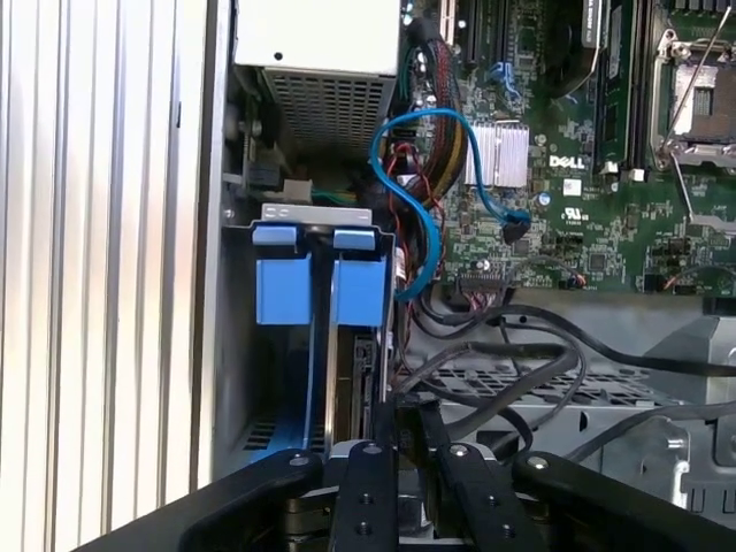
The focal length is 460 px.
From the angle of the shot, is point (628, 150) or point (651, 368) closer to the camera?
point (651, 368)

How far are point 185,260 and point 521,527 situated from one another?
300 millimetres

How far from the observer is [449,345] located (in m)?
0.34

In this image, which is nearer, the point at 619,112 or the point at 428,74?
the point at 428,74

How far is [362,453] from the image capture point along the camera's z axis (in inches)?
4.30

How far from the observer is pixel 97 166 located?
1.045ft

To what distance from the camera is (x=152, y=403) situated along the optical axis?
324mm

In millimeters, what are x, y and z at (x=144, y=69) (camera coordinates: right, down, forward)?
(-159, -151, 321)

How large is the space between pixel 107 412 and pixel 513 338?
30.0cm

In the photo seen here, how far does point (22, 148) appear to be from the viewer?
0.31 metres

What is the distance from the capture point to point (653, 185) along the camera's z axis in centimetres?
33.7

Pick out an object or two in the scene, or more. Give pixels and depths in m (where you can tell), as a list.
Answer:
- motherboard (598, 230): 0.335 m
- blue wire (431, 238)

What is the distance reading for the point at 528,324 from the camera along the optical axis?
0.34 meters

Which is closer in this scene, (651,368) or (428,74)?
(428,74)

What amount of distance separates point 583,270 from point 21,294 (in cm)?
40.4

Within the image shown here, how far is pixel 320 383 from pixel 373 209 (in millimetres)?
104

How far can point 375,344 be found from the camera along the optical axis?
0.626ft

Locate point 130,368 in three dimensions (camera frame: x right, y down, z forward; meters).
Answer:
(-0.169, 0.062, 0.323)
